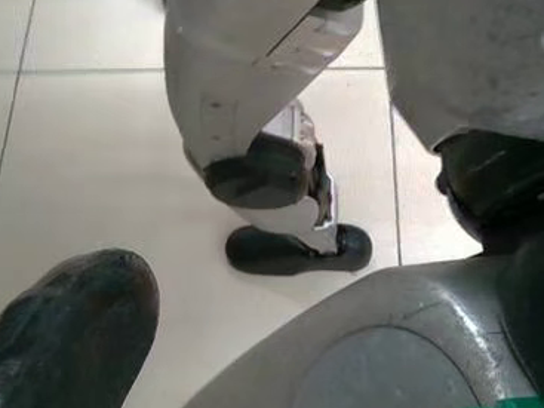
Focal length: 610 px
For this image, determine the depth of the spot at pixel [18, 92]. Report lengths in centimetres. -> 87.3 centimetres
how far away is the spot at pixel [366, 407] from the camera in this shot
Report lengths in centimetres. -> 12.5 centimetres
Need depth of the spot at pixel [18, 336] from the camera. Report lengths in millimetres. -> 69 millimetres
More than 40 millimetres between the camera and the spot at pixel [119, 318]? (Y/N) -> Y
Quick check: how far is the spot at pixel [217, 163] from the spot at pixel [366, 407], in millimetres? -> 365 millimetres
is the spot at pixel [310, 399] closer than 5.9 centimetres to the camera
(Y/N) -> N
